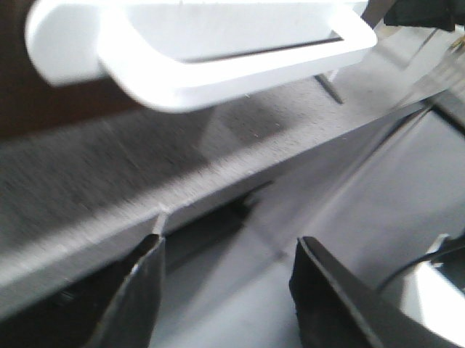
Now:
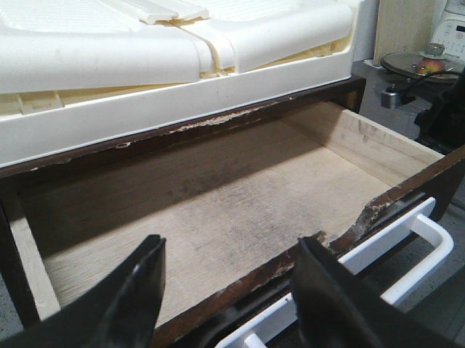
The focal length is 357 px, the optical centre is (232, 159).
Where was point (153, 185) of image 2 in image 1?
out of view
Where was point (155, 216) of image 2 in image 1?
out of view
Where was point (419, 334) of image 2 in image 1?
on the gripper
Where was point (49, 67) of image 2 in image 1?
out of view
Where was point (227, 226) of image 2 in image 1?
out of view
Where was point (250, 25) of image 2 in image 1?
out of view
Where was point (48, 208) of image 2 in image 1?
out of view
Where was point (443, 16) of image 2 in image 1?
out of view
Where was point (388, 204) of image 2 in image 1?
out of view
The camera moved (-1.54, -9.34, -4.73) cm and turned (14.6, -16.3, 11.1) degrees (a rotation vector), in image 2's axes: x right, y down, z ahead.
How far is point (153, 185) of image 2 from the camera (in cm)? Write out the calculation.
Same point in image 1: out of view, so can't triangulate
Depth by eye: about 34.3 cm
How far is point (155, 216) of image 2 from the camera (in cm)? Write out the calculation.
Same point in image 1: out of view, so can't triangulate
Depth by eye: about 30.9 cm
